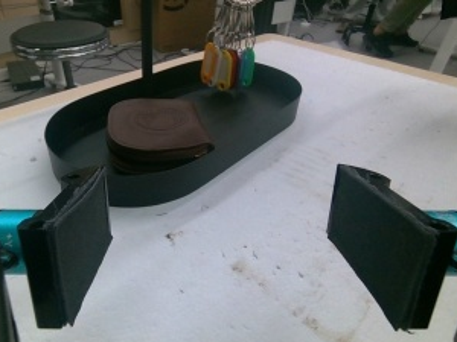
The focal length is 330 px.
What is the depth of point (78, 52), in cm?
103.3
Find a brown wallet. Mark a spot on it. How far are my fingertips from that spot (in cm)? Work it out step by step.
Where the fingertips would meet: at (218, 204), depth ≈ 11.4 cm
Brown wallet: at (157, 134), depth ≈ 27.1 cm
Ahead = object depth − fingertip depth = 27.1 − 11.4 = 15.7 cm
Right of the fingertips ≈ -3.6 cm
Down from the fingertips ≈ -4.7 cm
Distance = √(ahead² + right² + down²) = √(15.7² + (-3.6)² + (-4.7)²) = 16.8 cm
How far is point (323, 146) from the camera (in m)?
0.329
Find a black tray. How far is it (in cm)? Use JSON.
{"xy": [247, 114], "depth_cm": 37.6}
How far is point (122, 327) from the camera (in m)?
0.177
